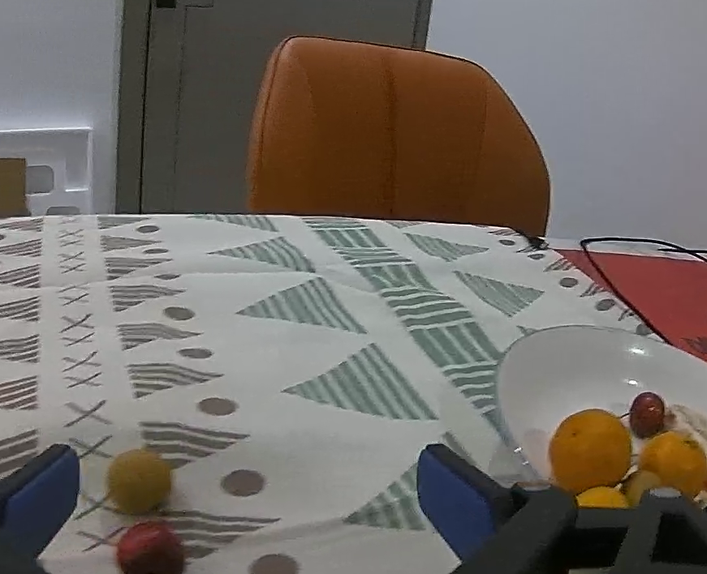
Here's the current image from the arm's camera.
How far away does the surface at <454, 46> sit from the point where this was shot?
160.9 cm
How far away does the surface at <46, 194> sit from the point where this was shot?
150.8 cm
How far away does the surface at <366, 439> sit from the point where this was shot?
28.5 cm
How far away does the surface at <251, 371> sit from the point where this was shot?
31.5 cm
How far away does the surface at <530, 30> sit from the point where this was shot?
130.9 cm
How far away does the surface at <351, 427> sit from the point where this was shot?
29.1 cm
